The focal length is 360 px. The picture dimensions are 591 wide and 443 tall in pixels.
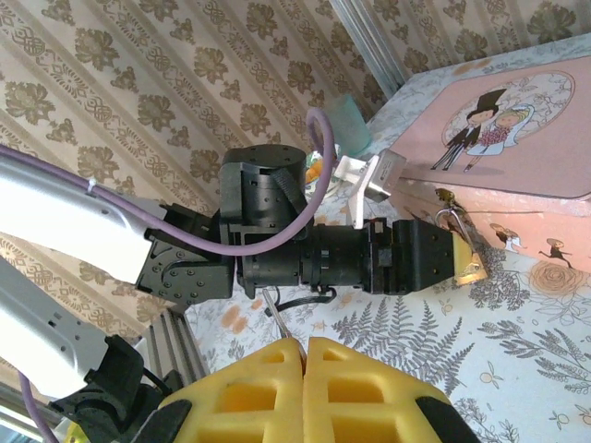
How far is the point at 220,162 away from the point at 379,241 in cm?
51.7

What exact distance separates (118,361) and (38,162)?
0.238 m

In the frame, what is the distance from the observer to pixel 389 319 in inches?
14.53

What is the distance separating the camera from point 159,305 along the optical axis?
29.01 inches

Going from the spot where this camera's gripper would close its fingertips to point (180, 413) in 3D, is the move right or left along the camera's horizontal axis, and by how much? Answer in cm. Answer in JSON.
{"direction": "left", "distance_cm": 2.1}

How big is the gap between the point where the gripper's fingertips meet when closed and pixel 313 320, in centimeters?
35.6

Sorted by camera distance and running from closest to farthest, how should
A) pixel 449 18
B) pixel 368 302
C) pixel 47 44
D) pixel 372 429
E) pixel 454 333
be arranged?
pixel 372 429
pixel 454 333
pixel 368 302
pixel 47 44
pixel 449 18

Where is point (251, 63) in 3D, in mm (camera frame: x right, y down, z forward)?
(-95, -322, 733)

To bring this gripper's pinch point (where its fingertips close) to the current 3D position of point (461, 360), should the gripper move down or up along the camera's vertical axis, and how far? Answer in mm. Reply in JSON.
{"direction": "down", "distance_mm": 79}

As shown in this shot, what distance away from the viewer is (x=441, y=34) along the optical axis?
0.692 m

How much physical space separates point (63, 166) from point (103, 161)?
0.065 meters

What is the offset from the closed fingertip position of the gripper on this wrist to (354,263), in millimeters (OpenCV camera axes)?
(45, -1, 206)

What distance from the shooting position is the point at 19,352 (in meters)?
0.332

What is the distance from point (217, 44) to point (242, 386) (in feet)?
2.447

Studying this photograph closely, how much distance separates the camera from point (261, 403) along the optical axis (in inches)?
2.90

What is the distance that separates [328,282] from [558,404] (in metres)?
0.176

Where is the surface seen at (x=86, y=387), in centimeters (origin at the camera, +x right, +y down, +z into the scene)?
(-21.3, 16.7, 35.9)

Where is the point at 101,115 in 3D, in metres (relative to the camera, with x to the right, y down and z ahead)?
(-0.351, -0.188, 0.636)

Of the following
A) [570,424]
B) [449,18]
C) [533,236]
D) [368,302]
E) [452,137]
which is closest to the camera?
[570,424]

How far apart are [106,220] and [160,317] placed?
0.516 metres

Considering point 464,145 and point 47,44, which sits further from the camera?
point 47,44

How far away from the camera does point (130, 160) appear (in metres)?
0.669

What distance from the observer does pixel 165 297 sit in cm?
29.9

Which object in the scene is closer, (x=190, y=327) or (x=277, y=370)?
(x=277, y=370)

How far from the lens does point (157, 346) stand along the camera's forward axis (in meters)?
0.648

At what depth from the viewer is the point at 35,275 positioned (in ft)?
2.077
